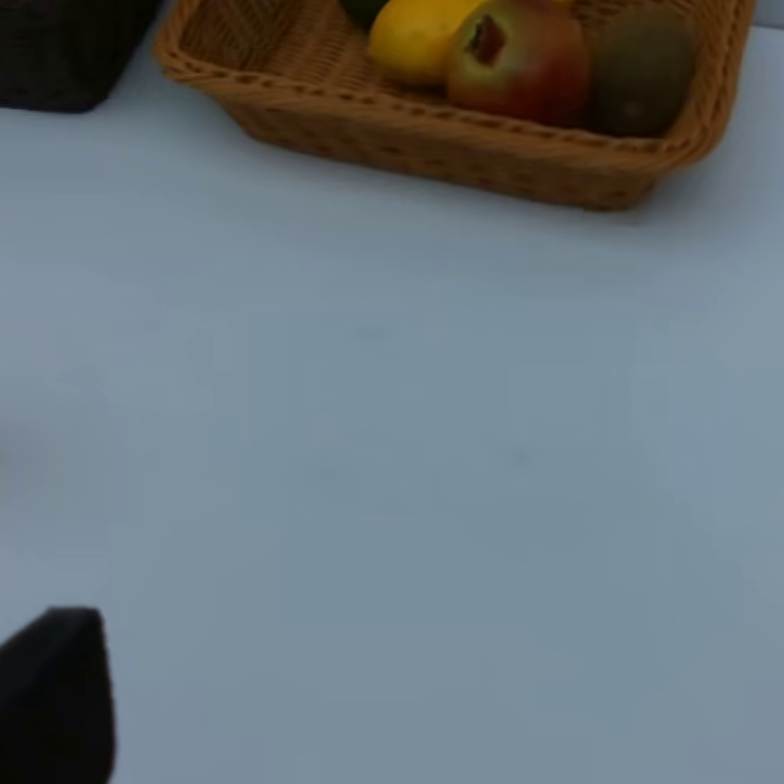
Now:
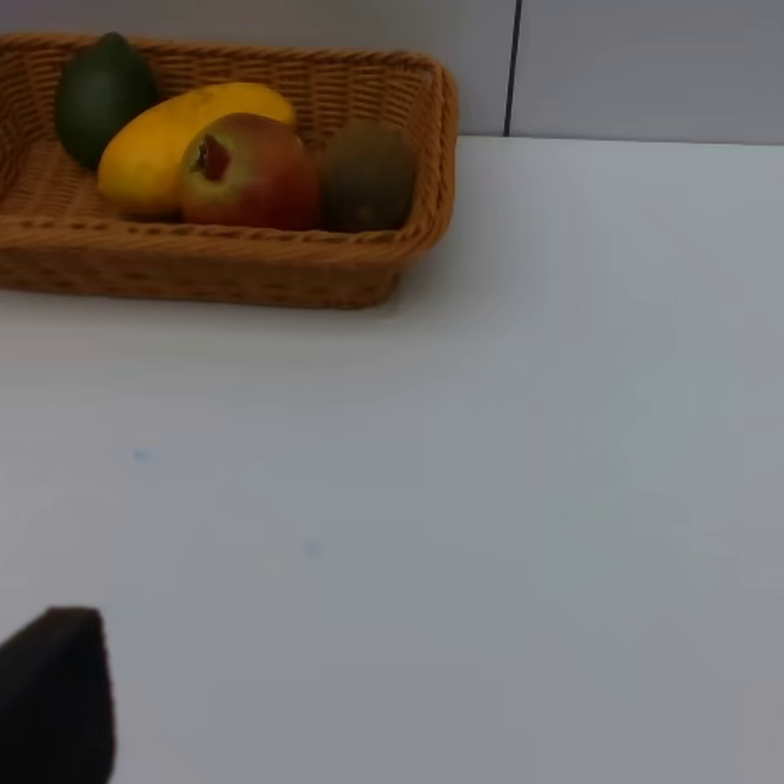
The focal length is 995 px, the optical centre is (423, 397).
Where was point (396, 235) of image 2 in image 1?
[662, 145]
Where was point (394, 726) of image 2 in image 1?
[576, 645]
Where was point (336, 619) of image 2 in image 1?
[536, 529]
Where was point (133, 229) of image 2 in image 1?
[397, 106]
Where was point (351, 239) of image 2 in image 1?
[614, 143]
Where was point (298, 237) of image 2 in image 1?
[559, 135]
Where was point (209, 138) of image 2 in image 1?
[487, 18]
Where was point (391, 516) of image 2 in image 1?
[605, 438]
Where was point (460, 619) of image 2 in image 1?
[658, 555]
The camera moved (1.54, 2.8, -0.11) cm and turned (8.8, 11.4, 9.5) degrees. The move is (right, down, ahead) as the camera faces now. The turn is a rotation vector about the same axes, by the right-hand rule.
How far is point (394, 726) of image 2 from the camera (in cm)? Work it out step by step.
Match in image 1: (576, 645)
Lens distortion: small
With the camera's turn undone = (576, 645) rotated by (-8.8, -11.4, -9.5) degrees = (433, 796)
Parallax in y = 796 - 726 = 70 px
Pixels from centre = 796 - 397 = 399 px
Depth = (focal length * move down - pixels from centre * move ahead) / parallax = (995 * 2.8 - 399 * (-0.11)) / 70 = (2786 - (-43.89)) / 70 = 2829.89 / 70 = 40.4 cm
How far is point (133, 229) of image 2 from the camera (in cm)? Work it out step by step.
Match in image 1: (397, 106)
Lens distortion: small
With the camera's turn undone = (397, 106) rotated by (-8.8, -11.4, -9.5) degrees = (164, 284)
Parallax in y = 284 - 229 = 55 px
Pixels from centre = 284 - 397 = -113 px
Depth = (focal length * move down - pixels from centre * move ahead) / parallax = (995 * 2.8 - (-113) * (-0.11)) / 55 = (2786 - 12.43) / 55 = 2773.57 / 55 = 50.4 cm
